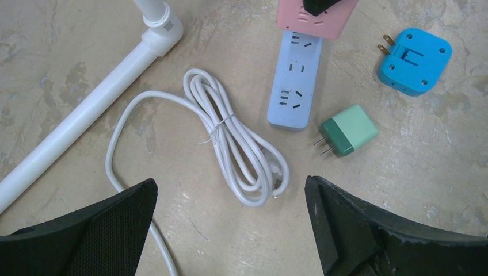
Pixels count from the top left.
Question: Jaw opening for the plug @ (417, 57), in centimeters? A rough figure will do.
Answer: 7 centimeters

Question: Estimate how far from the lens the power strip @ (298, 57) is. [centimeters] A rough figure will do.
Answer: 27 centimeters

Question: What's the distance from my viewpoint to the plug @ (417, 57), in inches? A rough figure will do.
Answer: 10 inches

